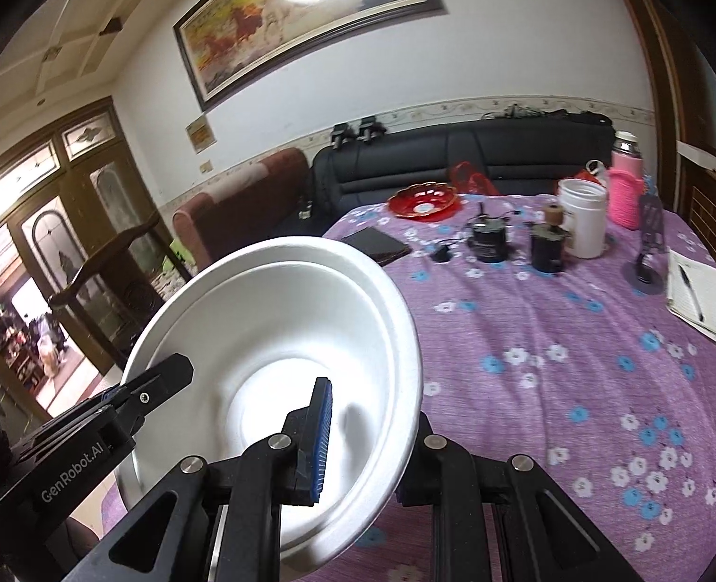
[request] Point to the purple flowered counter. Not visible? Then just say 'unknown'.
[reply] 545,323
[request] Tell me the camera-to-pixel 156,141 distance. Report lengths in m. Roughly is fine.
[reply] 2.1 meters
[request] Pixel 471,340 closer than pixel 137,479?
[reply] No
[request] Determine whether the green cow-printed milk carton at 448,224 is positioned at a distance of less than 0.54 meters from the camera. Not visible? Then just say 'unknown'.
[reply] unknown
